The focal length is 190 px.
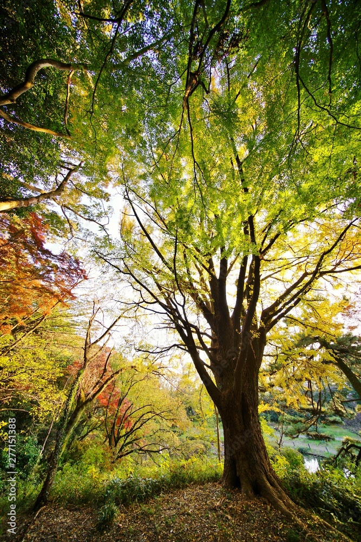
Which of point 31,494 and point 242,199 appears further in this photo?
point 31,494

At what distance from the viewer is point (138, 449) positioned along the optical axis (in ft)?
26.4

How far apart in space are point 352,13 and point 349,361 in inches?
348

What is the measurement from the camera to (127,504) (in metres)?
3.46

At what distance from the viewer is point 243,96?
2.98m

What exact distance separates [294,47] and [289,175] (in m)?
1.37

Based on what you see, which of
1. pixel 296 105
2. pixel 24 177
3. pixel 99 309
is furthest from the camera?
pixel 99 309

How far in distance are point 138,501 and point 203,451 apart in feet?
19.8

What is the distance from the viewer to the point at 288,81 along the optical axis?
2.41 m

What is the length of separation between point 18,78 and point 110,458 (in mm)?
11777

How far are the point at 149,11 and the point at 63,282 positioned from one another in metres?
4.96

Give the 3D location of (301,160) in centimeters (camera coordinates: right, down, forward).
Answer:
(170, -156, 263)

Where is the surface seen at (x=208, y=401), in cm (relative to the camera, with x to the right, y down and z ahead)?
(116, 538, 770)

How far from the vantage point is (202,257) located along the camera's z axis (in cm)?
406

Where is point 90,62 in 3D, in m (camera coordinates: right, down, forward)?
(-1.22, -2.82, 2.53)

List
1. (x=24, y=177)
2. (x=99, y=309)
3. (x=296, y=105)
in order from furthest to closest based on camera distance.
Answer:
(x=99, y=309), (x=24, y=177), (x=296, y=105)

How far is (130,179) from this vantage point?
3.70 metres

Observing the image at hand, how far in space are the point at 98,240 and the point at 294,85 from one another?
13.0ft

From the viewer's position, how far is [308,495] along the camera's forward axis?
10.7 feet

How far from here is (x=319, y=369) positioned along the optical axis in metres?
5.38

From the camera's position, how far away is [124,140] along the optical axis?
3219 millimetres

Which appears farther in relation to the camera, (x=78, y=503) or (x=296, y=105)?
(x=78, y=503)
